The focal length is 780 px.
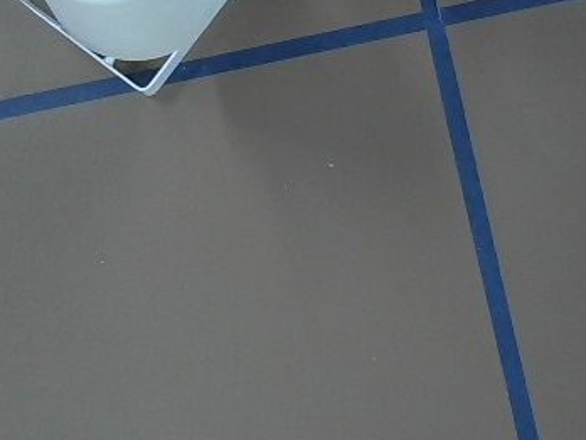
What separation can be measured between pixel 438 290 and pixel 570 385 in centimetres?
8.0

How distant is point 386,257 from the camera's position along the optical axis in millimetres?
403

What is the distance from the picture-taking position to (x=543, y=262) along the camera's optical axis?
0.398 meters

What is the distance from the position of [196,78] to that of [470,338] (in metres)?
0.195

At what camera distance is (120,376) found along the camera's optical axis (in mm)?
411

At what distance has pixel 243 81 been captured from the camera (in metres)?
0.408

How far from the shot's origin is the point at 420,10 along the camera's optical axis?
1.320 feet

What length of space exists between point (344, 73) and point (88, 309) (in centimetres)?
18.0

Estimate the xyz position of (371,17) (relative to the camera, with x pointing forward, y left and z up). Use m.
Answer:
(0.404, -0.041, 0.106)

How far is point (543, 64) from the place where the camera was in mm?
398

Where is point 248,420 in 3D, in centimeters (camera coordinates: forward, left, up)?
(40.7, 2.2, -10.1)

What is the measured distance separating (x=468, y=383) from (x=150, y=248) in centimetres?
17.6

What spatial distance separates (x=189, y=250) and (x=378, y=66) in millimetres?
137

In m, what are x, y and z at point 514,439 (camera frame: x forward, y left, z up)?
(0.399, -0.111, -0.109)

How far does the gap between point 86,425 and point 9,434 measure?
4.0cm

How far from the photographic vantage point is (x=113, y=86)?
41.1 centimetres

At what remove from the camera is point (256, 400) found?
407 millimetres

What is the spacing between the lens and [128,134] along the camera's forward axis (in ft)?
1.349
